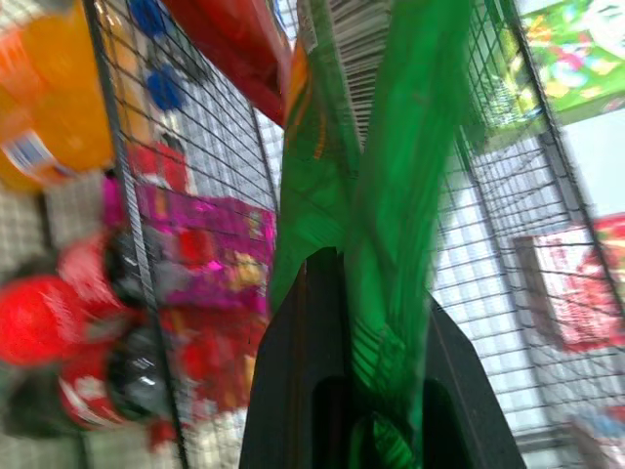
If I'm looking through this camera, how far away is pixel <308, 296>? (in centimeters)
About 7.0 centimeters.
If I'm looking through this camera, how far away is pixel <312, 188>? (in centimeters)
About 11.0 centimeters.
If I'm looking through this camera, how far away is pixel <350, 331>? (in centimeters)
About 6.4 centimeters.
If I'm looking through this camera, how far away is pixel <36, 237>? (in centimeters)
About 31.1 centimeters.
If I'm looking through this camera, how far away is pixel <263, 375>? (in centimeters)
About 6.2 centimeters.
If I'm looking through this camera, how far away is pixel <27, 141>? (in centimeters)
About 25.4 centimeters.
